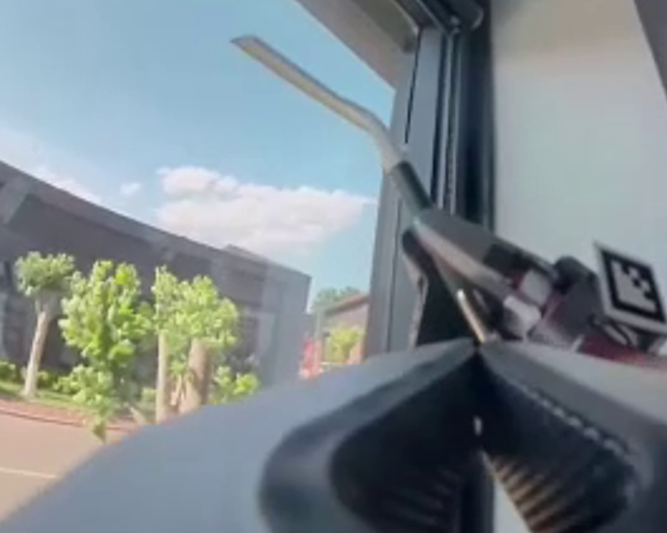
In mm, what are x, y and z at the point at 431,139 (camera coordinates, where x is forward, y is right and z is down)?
(490, 130, -173)

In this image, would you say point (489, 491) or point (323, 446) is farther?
point (489, 491)

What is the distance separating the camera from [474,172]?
0.468 meters

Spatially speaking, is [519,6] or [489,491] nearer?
[489,491]

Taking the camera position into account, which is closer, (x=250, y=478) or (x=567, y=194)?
(x=250, y=478)

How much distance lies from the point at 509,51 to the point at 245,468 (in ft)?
2.079

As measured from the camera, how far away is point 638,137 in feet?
1.064

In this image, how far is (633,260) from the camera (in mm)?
225

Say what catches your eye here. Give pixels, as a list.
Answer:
- squeegee [313, 84]

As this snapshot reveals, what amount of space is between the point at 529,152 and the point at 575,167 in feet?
0.231

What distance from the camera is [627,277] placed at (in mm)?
214

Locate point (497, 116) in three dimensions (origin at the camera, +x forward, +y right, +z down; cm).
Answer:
(48.8, 23.4, -21.5)

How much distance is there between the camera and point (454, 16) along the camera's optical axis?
490 mm

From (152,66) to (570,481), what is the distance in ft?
1.726

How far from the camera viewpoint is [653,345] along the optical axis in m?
0.199

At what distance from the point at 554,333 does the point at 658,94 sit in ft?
1.182

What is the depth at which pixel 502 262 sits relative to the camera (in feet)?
0.761

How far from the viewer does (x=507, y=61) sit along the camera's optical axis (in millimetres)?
493
